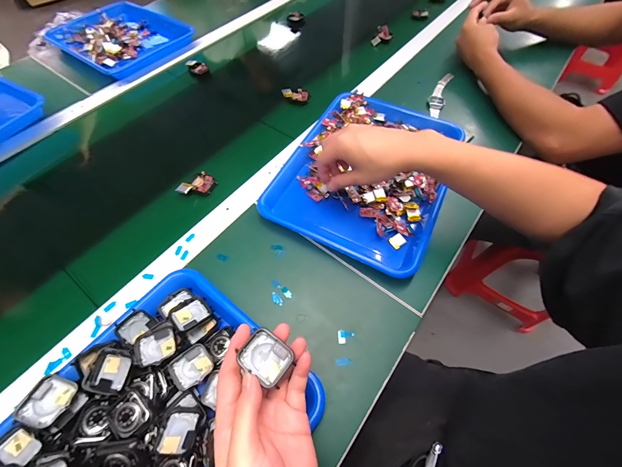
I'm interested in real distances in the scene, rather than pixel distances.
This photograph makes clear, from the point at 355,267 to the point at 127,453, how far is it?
0.31 meters

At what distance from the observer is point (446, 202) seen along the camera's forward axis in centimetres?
44.6

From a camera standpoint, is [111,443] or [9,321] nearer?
[111,443]

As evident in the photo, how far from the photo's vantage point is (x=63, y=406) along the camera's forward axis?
0.946 feet

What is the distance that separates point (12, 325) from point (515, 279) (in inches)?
74.04

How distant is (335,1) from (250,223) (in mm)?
1096

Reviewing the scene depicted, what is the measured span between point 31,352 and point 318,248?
1.31 meters

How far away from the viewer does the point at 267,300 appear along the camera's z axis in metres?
0.38

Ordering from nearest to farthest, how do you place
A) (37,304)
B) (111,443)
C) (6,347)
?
(111,443), (6,347), (37,304)

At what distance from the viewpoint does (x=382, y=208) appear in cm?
43.5

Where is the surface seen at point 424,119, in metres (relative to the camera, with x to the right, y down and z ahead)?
(0.205, -0.206, 0.514)

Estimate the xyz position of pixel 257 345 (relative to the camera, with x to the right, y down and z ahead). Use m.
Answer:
(-0.048, 0.101, 0.257)

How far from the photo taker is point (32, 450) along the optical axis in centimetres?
27.2

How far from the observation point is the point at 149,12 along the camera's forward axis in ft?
2.47

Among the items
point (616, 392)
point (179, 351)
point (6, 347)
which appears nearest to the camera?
point (616, 392)

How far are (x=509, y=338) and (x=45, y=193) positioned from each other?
74.63 inches

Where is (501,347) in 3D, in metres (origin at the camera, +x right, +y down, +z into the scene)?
(0.659, 0.393, 0.983)

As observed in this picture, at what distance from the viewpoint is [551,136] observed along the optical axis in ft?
1.53

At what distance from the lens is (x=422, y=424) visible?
1.282 ft

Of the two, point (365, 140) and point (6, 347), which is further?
point (6, 347)

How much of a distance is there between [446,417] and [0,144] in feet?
2.86

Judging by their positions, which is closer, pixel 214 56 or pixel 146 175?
pixel 214 56

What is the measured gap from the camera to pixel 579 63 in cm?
147.4
